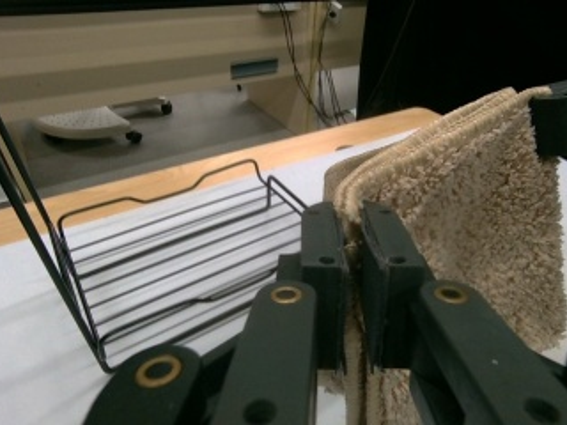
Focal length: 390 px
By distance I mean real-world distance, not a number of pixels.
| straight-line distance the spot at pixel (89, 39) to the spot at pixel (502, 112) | 138.2 cm |
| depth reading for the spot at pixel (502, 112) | 13.3 cm |
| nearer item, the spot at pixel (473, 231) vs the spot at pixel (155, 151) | the spot at pixel (473, 231) |
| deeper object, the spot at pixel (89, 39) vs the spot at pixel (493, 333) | the spot at pixel (89, 39) |
